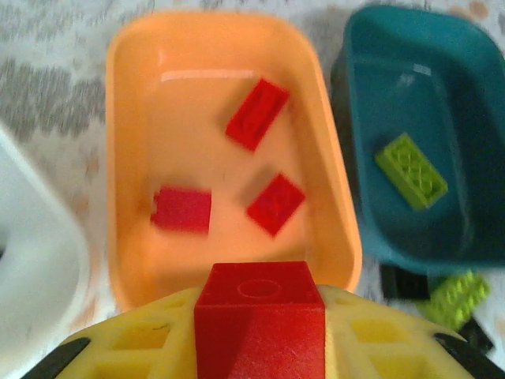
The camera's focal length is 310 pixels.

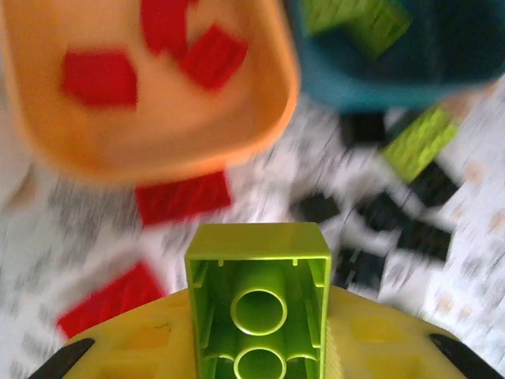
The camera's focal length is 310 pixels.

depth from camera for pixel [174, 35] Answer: The distance between the lens and pixel [174, 35] is 8.7 inches.
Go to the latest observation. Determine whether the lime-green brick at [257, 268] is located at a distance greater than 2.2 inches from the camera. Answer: yes
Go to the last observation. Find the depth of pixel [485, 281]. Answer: The distance between the lens and pixel [485, 281] is 10.1 inches.
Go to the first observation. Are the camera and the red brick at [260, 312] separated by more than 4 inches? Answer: no
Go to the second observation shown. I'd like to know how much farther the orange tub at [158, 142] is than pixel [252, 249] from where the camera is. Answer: Taking pixel [252, 249] as the reference, the orange tub at [158, 142] is farther away by 6.4 inches.
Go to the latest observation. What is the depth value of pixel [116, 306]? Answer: Judging by eye, pixel [116, 306] is 7.7 inches from the camera.
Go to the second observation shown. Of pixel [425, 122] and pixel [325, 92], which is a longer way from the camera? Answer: Ranking pixel [425, 122] and pixel [325, 92] by depth, the farther comes out as pixel [425, 122].
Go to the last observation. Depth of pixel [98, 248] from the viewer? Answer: The distance between the camera and pixel [98, 248] comes out to 8.7 inches.
